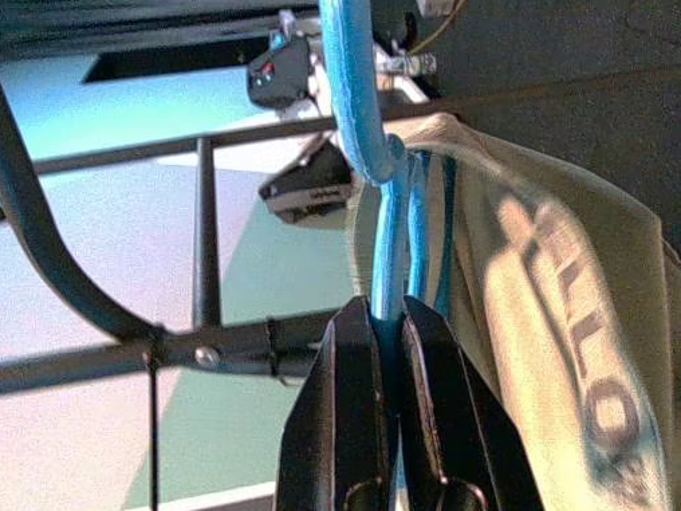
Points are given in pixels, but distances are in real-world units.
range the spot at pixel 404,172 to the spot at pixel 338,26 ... 3 cm
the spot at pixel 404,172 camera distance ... 9 cm
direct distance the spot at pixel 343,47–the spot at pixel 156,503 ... 27 cm
